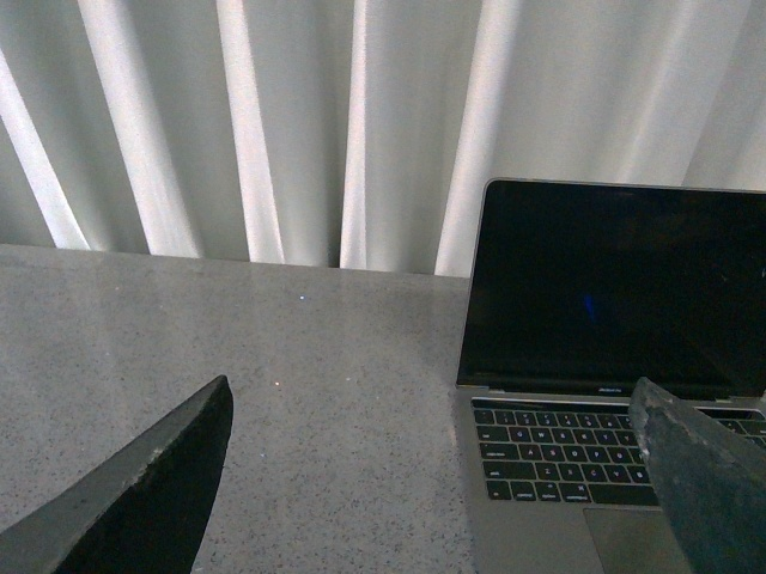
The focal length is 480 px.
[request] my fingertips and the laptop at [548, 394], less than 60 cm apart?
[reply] Yep.
